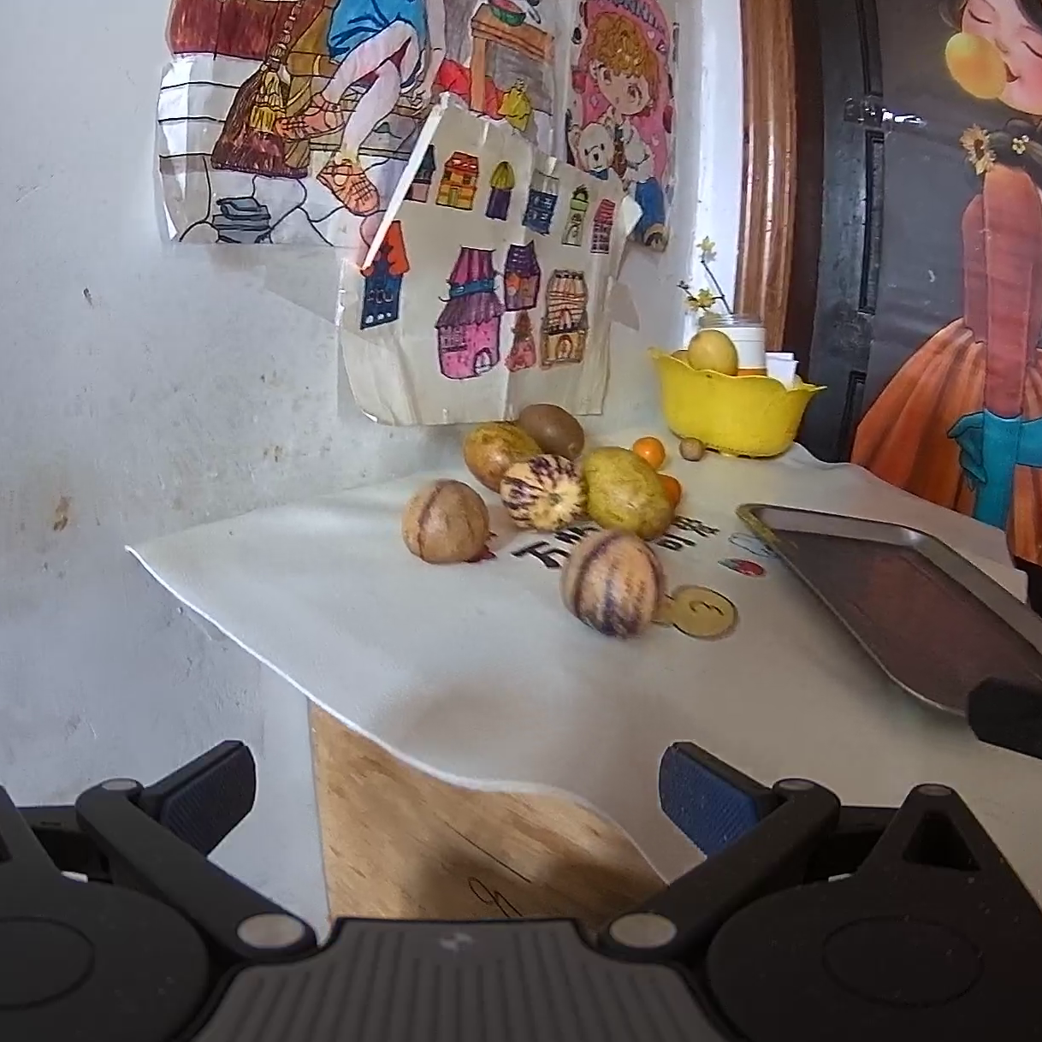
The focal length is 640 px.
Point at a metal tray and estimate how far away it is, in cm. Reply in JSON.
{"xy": [923, 612], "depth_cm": 33.7}
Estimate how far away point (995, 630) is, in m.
0.31
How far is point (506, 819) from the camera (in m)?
0.37
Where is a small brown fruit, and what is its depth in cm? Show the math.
Position in the image: (443, 519)
Edge pixels: (402, 521), (488, 521)
Span in pixels = 488 - 402 = 86 px
Real span ≈ 4.7 cm
Distance from the camera = focal length * real span / span in pixels = 640 * 4.7 / 86 = 35.0 cm
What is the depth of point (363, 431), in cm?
45.5
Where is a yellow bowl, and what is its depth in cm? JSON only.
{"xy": [738, 415], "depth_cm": 63.1}
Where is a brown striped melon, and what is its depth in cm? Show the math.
Position in the image: (614, 577)
Edge pixels: (592, 626), (637, 536)
Span in pixels = sqrt((637 - 592)^2 + (626 - 536)^2) = 101 px
Real span ≈ 4.6 cm
Distance from the camera = focal length * real span / span in pixels = 640 * 4.6 / 101 = 29.1 cm
